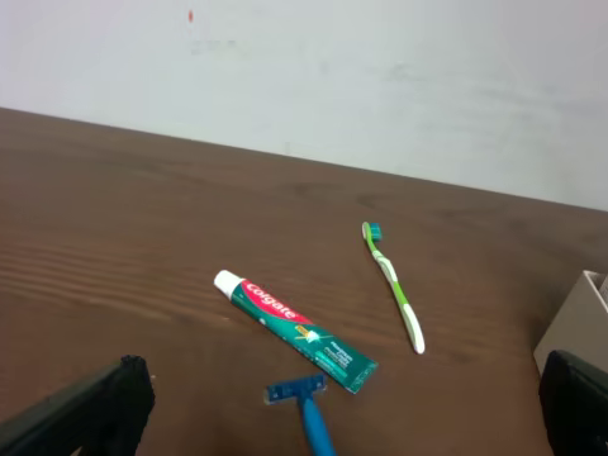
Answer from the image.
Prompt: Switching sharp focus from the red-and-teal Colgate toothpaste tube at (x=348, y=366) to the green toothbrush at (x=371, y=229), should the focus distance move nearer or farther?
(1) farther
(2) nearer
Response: (1)

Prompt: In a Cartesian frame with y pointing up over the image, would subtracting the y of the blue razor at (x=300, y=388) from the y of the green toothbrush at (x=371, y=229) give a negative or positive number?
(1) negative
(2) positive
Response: (2)

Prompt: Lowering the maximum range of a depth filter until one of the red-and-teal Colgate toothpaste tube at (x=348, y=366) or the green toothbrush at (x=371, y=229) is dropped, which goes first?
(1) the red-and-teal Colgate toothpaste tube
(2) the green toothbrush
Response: (2)

